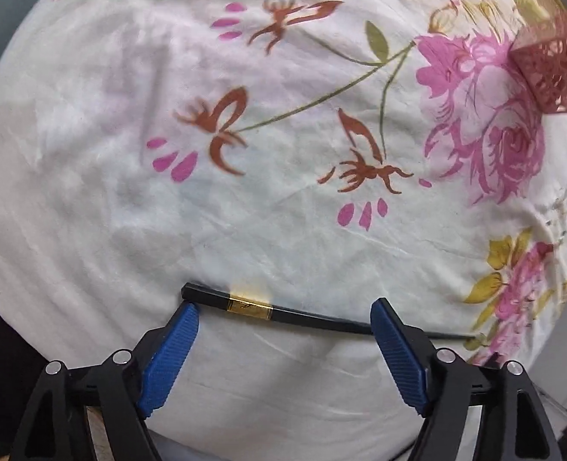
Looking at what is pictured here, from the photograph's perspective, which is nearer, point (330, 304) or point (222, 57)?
point (222, 57)

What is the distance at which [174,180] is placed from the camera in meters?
0.094

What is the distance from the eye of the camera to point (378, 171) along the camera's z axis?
109 millimetres

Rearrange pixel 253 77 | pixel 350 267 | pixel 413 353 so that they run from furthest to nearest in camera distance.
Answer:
pixel 350 267 > pixel 253 77 > pixel 413 353

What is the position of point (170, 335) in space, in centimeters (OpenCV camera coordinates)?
(-3.9, 3.6, 7.9)

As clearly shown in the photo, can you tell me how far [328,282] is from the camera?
11.3 cm

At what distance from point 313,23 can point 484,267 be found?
0.556 ft

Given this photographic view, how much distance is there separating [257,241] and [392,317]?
0.201ft

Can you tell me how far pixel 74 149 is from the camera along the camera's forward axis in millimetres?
81

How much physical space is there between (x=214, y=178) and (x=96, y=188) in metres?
0.050

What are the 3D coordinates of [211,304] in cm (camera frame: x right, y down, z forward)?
(-2.9, 3.0, 10.1)

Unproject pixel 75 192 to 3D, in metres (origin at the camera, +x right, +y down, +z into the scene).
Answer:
(-0.087, -0.016, 0.084)

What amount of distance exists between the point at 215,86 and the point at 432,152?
0.104 meters

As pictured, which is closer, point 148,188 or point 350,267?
point 148,188

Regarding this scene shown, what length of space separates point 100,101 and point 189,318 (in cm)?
9.6

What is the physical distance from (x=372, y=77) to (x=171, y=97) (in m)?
0.085

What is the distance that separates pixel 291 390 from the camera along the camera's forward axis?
121mm

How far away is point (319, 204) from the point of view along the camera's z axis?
106 millimetres

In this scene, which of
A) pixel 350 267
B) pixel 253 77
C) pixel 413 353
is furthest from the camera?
pixel 350 267

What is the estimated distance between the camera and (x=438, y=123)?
11.0 centimetres

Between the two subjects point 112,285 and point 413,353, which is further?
point 112,285

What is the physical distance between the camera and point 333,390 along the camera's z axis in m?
0.127

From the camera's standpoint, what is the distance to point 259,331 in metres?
0.111
